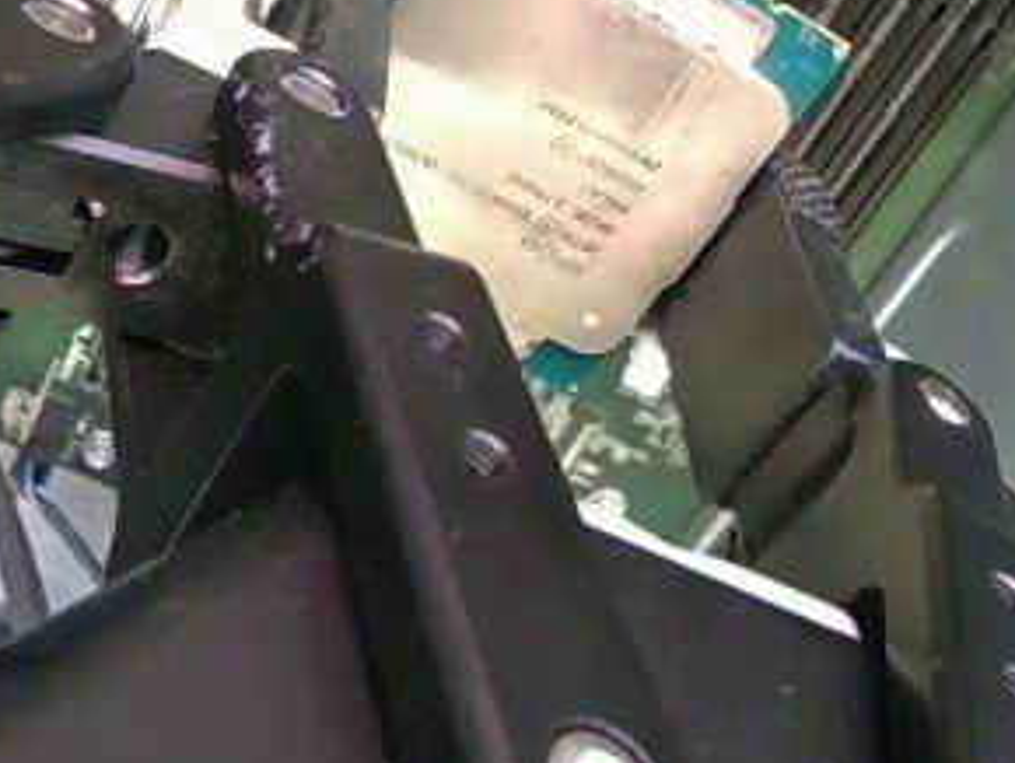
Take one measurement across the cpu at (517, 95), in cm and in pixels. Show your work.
Actual size ≈ 4.3 cm
Edges: (392, 15), (719, 225)
Size in pixels = √((719 - 392)² + (225 - 15)²) = 389 px
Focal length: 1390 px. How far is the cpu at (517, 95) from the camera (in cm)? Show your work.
Depth = focal length × actual size / size in pixels = 1390 × 4.3 / 389 = 15.4 cm
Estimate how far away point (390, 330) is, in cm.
8.5
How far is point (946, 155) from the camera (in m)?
0.248
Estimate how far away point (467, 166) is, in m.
0.148
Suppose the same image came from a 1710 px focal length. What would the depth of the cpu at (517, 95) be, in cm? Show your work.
Depth = focal length × actual size / size in pixels = 1710 × 4.3 / 389 = 18.9 cm
